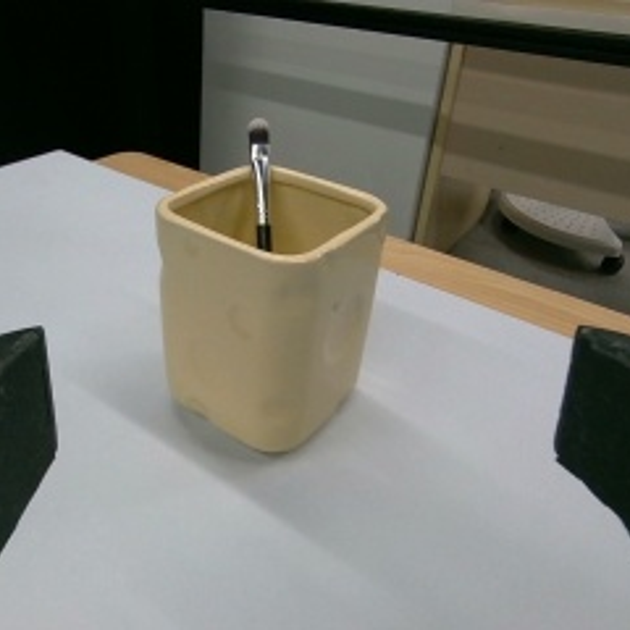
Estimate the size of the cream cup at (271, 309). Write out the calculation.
Real size ≈ 13.3 cm
Edge pixels: (271, 174), (271, 447)
Size in the image = 447 − 174 = 273 px
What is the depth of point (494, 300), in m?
0.430
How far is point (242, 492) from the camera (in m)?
0.252
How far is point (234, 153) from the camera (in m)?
1.791
